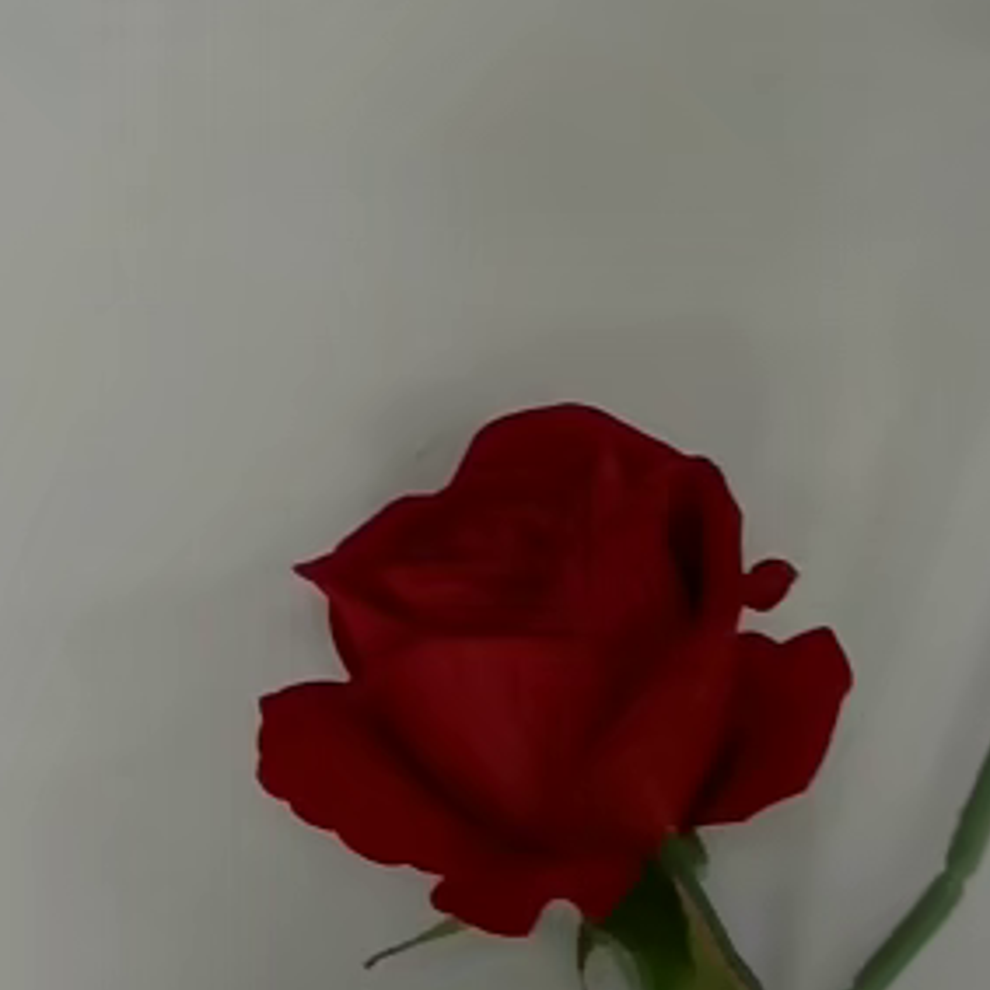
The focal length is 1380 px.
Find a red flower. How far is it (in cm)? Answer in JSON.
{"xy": [568, 652], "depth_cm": 19.3}
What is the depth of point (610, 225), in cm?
25.0
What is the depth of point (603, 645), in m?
0.194
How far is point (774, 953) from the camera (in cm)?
26.7
